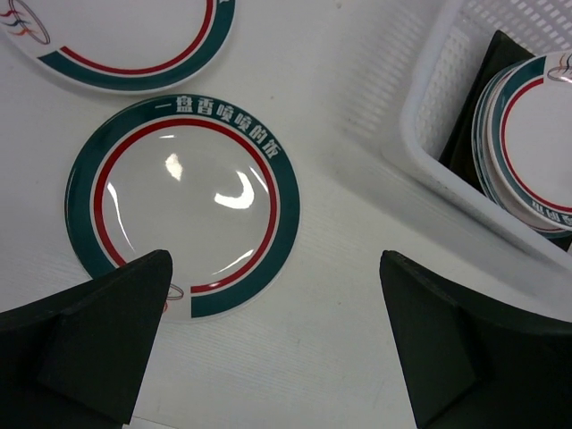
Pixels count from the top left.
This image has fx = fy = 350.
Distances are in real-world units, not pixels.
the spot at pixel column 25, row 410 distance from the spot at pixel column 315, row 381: 31.5 cm
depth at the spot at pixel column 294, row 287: 34.5 cm
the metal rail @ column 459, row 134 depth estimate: Not in the image
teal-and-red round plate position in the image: column 183, row 206
